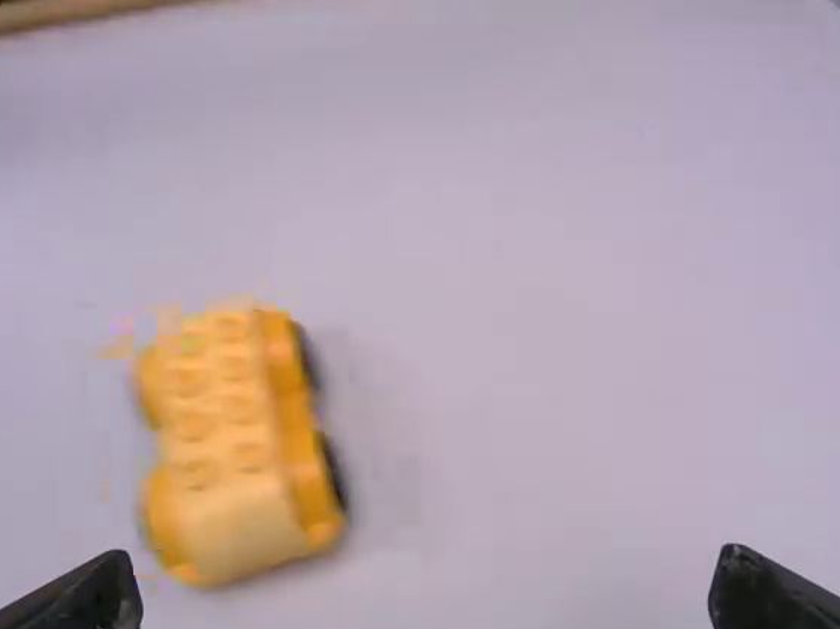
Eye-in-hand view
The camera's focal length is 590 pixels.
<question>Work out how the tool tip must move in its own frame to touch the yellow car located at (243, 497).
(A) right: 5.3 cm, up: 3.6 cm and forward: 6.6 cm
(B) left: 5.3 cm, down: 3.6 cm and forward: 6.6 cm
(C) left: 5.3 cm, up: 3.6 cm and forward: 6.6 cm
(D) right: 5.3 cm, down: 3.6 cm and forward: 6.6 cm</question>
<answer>(B)</answer>
